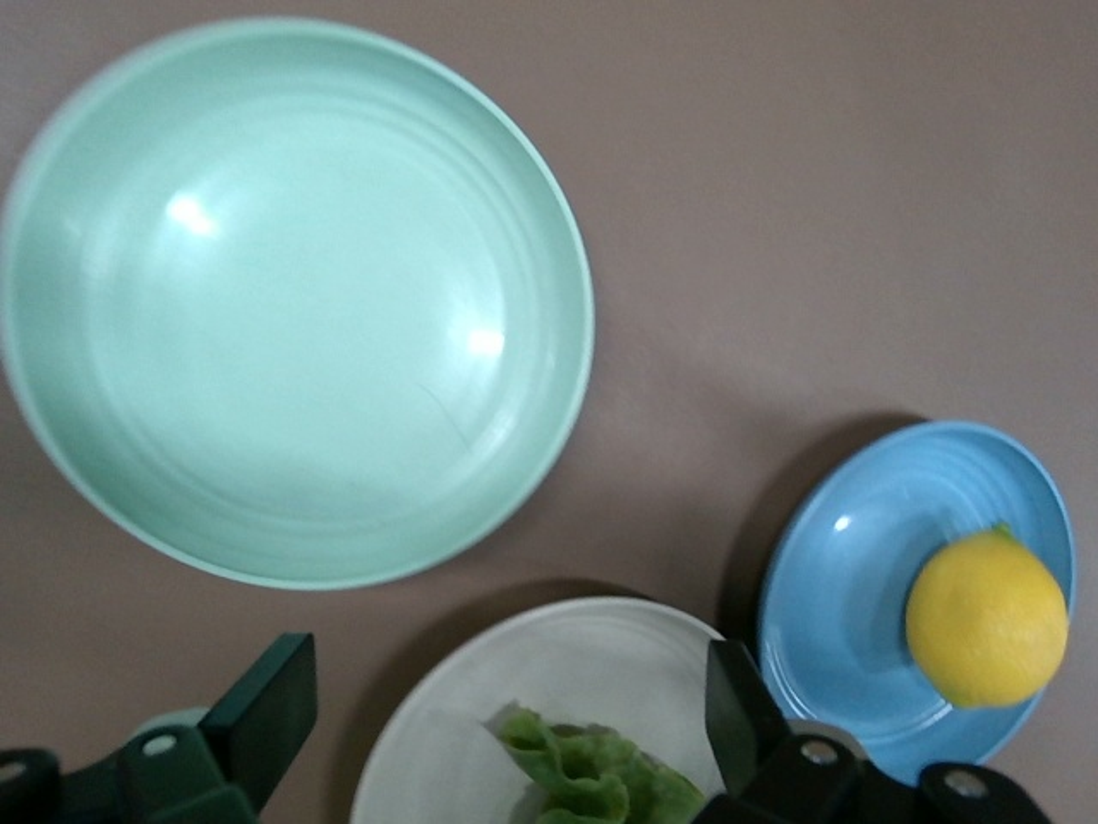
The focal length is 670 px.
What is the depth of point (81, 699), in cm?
25.2
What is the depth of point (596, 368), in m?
0.294
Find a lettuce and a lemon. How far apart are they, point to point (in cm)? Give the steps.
Lettuce: at (592, 775), depth ≈ 29.0 cm
Lemon: at (987, 618), depth ≈ 30.8 cm
Difference in the image plane ≈ 19.6 cm
Depth difference = 30.8 - 29.0 = 1.8 cm
Straight-line distance = √(difference in the image plane² + depth difference²) = √(19.6² + 1.8²) = 19.7 cm
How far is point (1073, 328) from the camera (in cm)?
37.3
